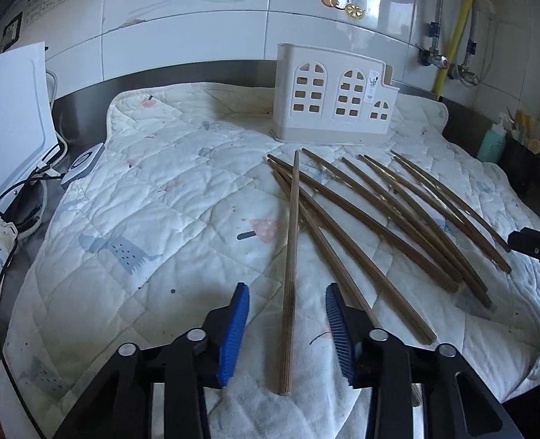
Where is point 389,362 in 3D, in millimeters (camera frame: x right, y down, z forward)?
(36, 44, 56)

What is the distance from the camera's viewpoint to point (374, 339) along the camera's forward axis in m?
0.07

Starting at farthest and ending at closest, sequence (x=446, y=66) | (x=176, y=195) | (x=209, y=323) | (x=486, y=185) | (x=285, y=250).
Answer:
(x=446, y=66) → (x=486, y=185) → (x=176, y=195) → (x=285, y=250) → (x=209, y=323)

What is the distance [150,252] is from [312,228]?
125mm

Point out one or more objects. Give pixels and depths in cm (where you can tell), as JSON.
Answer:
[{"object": "white quilted mat", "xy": [150, 211], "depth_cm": 19.6}, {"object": "white appliance", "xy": [7, 114]}]

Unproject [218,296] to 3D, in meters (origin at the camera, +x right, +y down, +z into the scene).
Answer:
(-0.031, 0.046, 0.136)

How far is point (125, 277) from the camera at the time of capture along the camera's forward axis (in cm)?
14.0

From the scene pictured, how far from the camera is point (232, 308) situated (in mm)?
94

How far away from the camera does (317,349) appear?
11.3cm

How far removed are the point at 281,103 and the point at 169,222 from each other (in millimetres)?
220

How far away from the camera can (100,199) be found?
208 millimetres

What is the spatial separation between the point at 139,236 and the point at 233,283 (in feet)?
0.30

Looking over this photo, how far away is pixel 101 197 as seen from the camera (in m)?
0.21

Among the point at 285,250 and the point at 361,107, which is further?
the point at 361,107

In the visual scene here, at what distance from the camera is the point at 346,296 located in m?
0.14

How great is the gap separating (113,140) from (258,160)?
0.29 m

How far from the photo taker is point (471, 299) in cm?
13.2

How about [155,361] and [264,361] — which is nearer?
[155,361]
